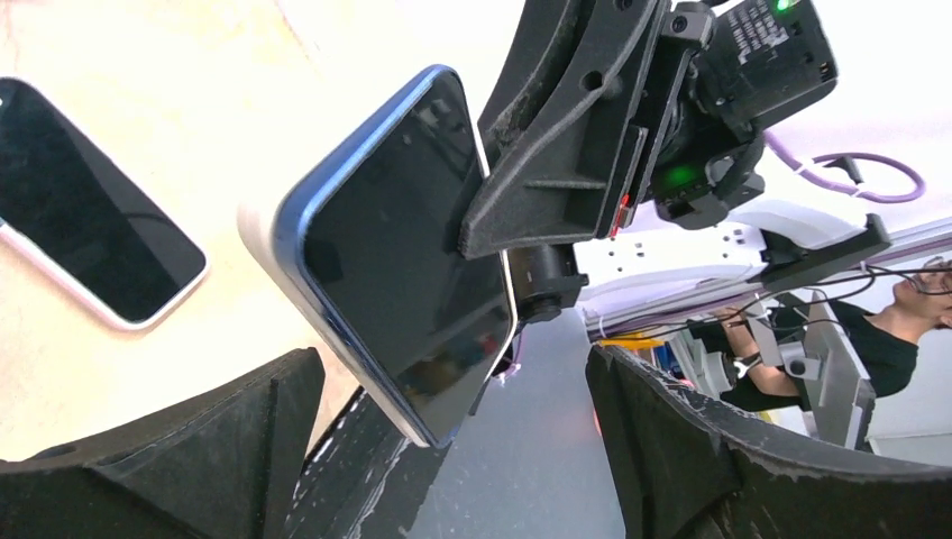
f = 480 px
- Along the approach direction, how far must the gripper still advance to reach the phone located at [84, 224]?
- 12.8 cm
